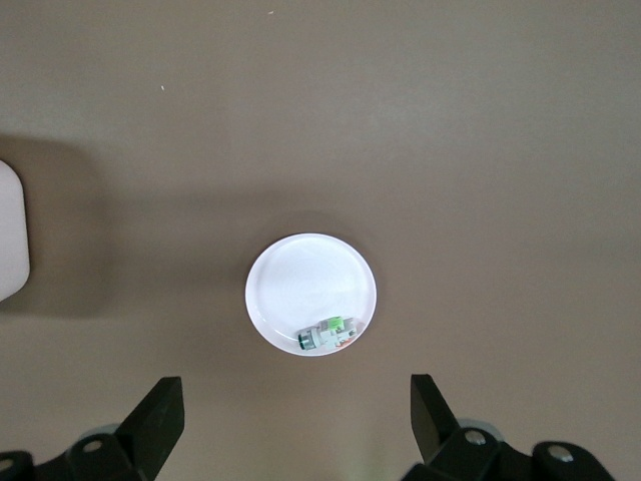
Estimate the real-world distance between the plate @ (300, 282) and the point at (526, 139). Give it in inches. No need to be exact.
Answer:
14in.
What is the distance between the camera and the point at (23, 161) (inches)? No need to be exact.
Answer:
21in.
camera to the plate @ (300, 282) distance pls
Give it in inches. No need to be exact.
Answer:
22in.
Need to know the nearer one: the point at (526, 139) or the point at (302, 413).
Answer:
The point at (526, 139).
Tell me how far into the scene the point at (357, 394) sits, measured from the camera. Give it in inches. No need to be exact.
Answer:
24in.
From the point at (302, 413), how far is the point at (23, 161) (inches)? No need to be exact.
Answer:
21in.
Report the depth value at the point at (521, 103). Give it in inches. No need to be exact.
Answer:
20in.
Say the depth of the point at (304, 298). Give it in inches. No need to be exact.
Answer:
22in.
